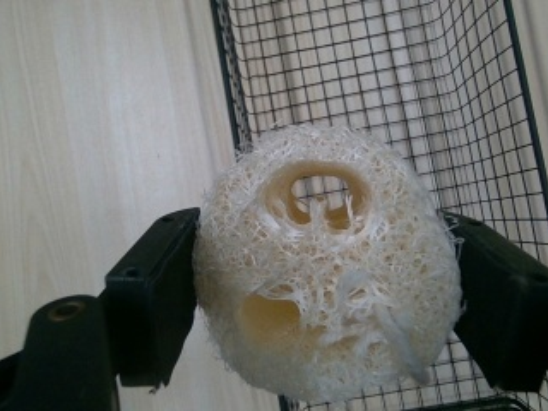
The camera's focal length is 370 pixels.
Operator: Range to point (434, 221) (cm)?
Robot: ~8.0 cm
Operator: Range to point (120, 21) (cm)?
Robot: ~27.7 cm
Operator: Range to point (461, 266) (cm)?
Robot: ~8.4 cm
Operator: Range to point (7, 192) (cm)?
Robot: ~27.9 cm
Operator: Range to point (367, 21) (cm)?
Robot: ~26.2 cm
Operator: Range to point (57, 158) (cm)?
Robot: ~27.7 cm
